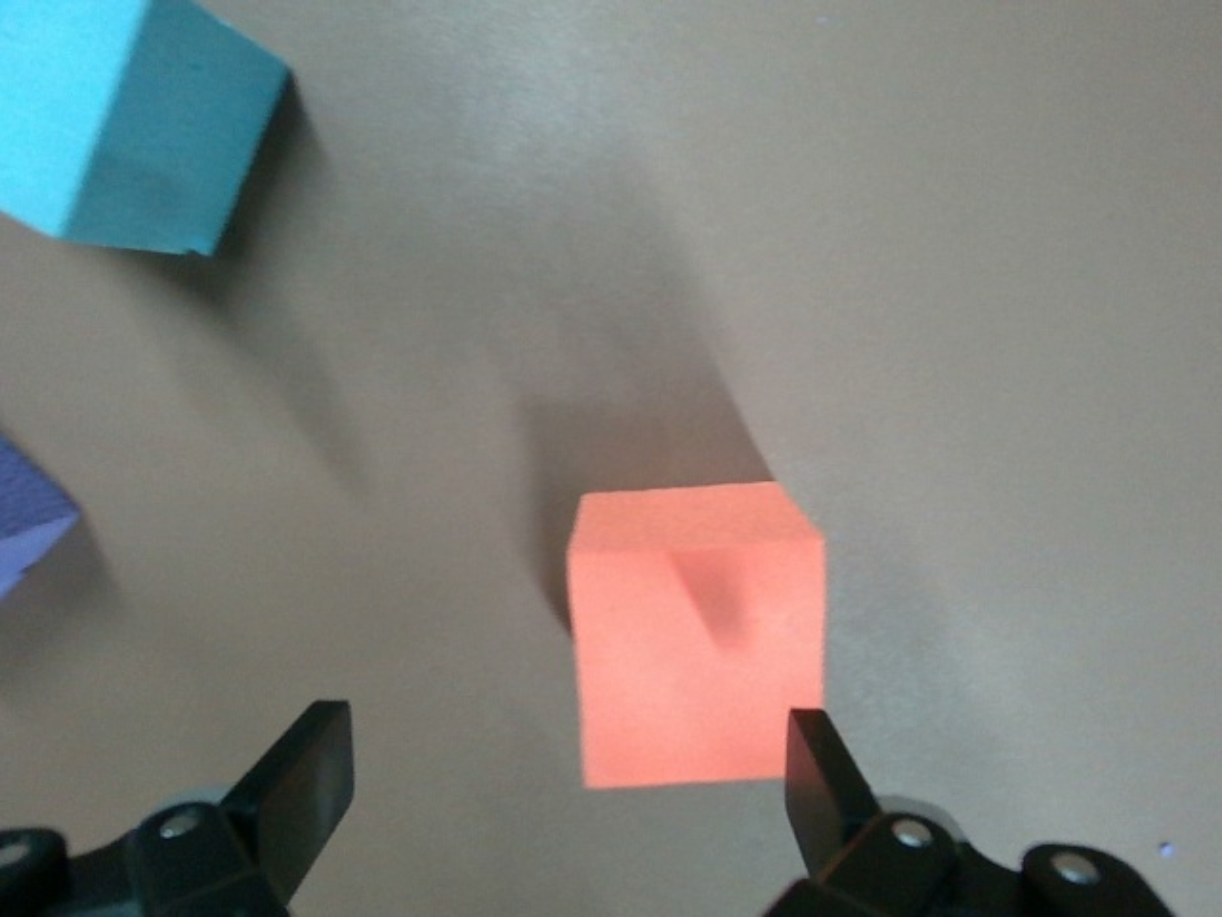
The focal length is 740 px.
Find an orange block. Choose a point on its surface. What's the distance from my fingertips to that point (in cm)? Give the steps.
Where the fingertips would meet: pixel (570, 747), depth ≈ 16.4 cm
Orange block: pixel (694, 581), depth ≈ 17.2 cm
Ahead = object depth − fingertip depth = 17.2 − 16.4 = 0.8 cm
Right of the fingertips ≈ 2.8 cm
Down from the fingertips ≈ -3.6 cm
Straight-line distance = √(ahead² + right² + down²) = √(0.8² + 2.8² + (-3.6)²) = 4.6 cm
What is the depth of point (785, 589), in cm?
17.2
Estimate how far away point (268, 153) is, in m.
0.209
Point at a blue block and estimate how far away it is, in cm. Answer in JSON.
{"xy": [138, 104], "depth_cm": 16.1}
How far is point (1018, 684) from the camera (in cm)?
23.8
